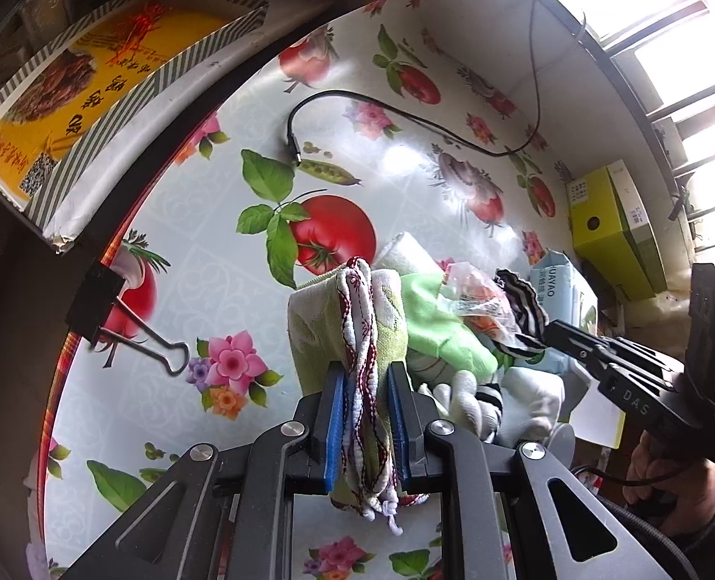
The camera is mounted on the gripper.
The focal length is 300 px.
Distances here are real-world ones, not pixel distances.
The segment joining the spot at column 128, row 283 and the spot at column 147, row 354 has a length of 0.048 m.
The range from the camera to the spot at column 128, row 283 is 0.152 m.
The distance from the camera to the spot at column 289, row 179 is 0.211 m.
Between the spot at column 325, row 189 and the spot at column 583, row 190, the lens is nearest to the spot at column 325, row 189.
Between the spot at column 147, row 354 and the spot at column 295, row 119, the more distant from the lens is the spot at column 295, row 119.
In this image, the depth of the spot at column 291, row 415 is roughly 0.181 m.
